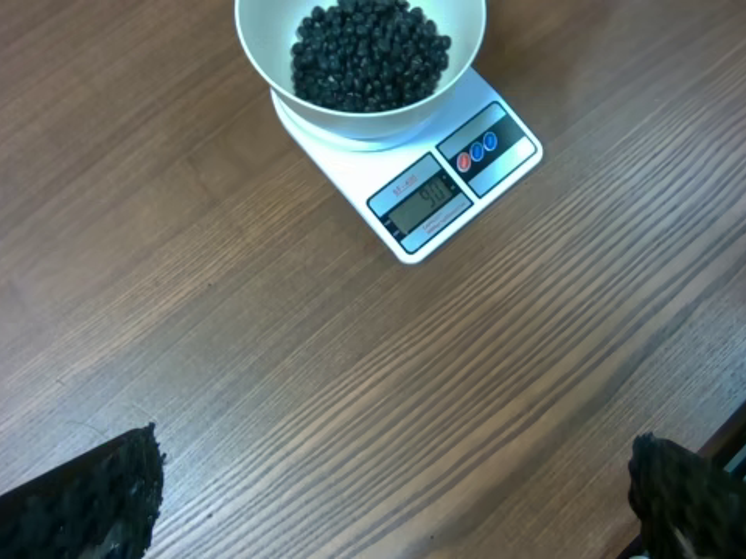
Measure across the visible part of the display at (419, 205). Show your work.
Physical size: about 5.4 cm
Endpoints: (395, 225), (447, 183)
Size in pixels = sqrt((447 - 395)^2 + (225 - 183)^2) = 67 px
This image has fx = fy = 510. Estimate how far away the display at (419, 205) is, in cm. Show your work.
Depth = focal length * physical size / size in pixels = 510 * 5.4 / 67 = 41.1 cm
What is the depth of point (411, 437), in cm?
37.7
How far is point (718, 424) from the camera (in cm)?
39.0
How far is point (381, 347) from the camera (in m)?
0.389
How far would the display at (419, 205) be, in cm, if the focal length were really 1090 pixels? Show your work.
Depth = focal length * physical size / size in pixels = 1090 * 5.4 / 67 = 87.9 cm
